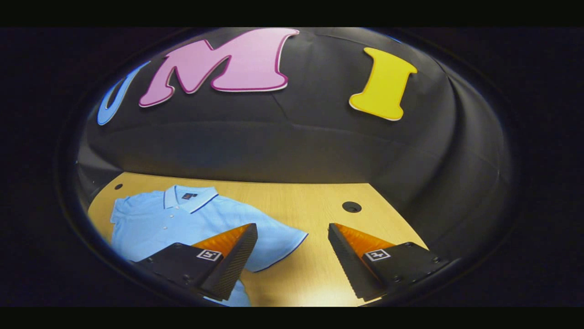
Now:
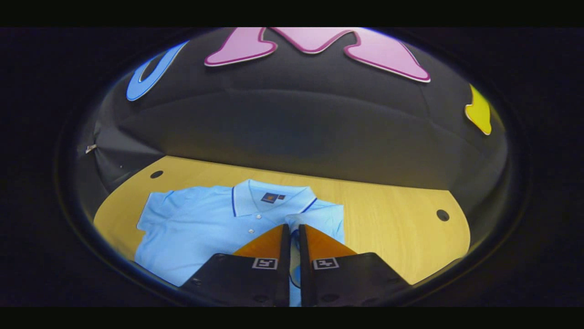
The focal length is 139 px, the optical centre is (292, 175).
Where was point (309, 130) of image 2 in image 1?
[207, 142]
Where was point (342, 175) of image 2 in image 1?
[245, 173]
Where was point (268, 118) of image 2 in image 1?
[184, 138]
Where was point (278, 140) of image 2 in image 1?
[193, 151]
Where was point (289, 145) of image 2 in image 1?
[200, 155]
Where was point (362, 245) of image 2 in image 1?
hidden
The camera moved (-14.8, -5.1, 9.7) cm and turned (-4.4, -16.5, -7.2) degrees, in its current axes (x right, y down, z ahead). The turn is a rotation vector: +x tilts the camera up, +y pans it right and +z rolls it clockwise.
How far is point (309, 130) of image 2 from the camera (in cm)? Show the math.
Same point in image 1: (207, 142)
Lens distortion: too large to triangulate
Depth ≈ 24.7 cm
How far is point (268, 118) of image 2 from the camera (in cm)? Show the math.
Same point in image 1: (184, 138)
Lens distortion: too large to triangulate
Depth ≈ 23.7 cm
